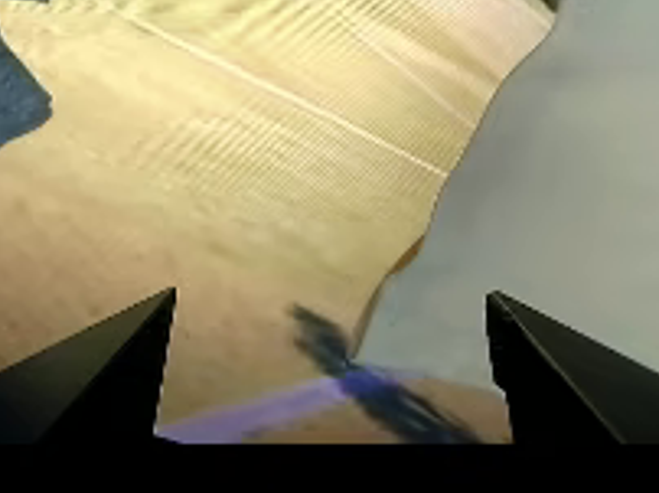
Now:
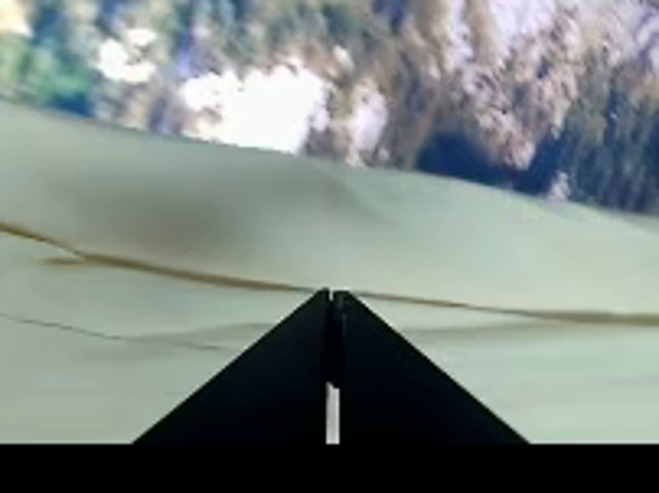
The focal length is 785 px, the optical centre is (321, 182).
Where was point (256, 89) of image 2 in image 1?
out of view
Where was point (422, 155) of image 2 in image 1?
out of view
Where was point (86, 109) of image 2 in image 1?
out of view
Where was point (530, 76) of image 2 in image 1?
out of view
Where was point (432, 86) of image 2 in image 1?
out of view
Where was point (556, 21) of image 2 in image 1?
out of view
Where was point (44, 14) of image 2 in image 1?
out of view
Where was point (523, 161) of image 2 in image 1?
out of view
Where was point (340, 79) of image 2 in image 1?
out of view
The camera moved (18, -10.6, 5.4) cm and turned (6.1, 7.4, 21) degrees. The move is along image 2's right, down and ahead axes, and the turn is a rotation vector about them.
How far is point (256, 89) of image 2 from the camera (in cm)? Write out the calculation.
Same point in image 1: out of view, so can't triangulate
Depth by eye ≈ 26.3 cm
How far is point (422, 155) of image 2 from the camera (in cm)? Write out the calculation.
Same point in image 1: out of view, so can't triangulate
Depth by eye ≈ 30.3 cm
